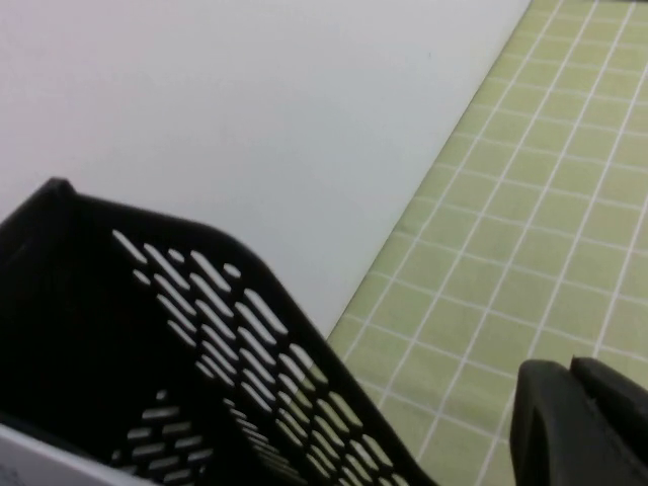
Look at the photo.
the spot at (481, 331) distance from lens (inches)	20
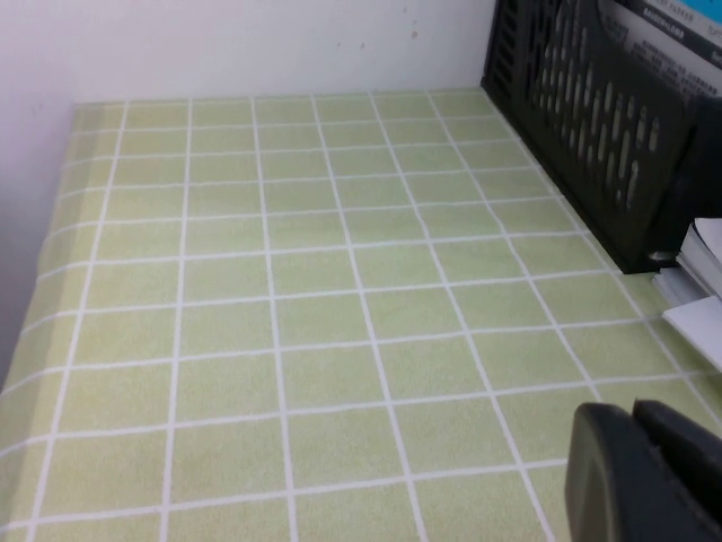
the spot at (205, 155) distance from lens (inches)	19
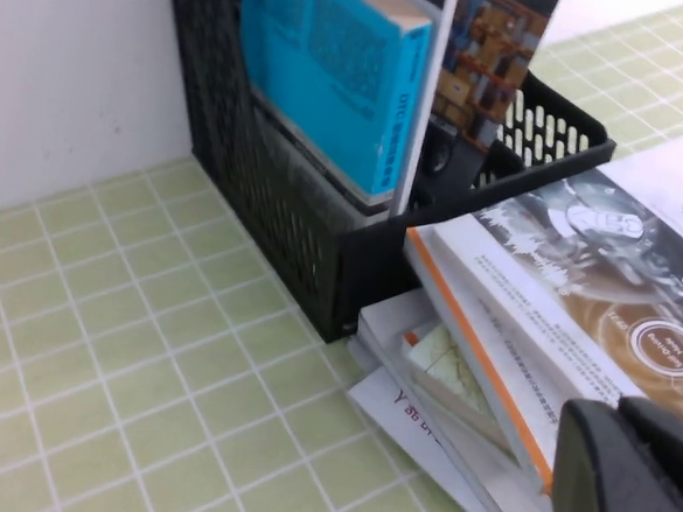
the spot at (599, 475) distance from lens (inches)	4
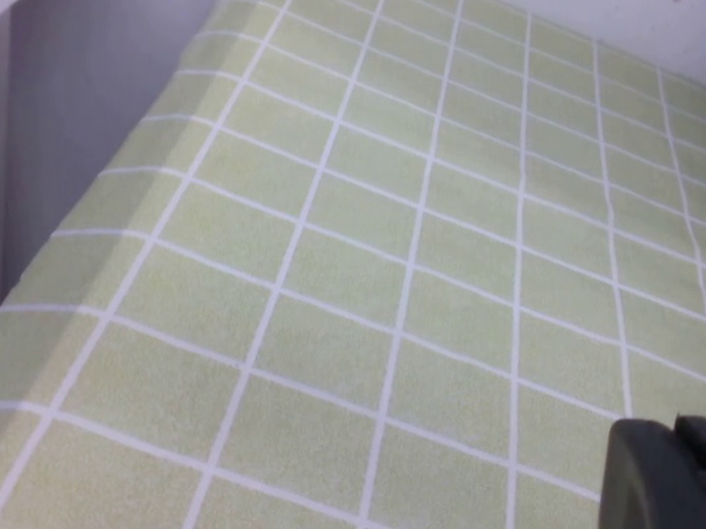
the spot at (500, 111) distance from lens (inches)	17
